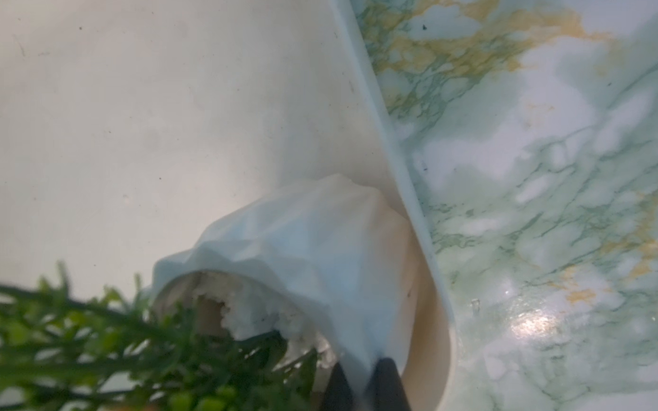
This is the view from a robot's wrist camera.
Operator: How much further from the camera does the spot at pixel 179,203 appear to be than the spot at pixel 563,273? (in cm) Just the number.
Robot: 3.7
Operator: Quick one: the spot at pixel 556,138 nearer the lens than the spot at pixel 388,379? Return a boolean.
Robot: false
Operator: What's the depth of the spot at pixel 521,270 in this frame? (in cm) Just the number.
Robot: 16.5
